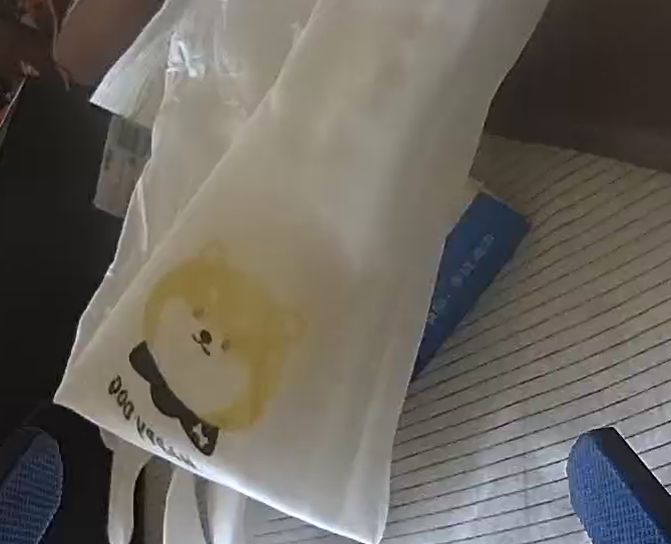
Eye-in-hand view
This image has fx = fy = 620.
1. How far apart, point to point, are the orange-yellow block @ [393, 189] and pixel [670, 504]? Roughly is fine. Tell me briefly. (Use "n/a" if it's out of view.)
n/a
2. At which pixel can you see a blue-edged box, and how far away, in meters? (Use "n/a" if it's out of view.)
[474, 274], 0.18 m
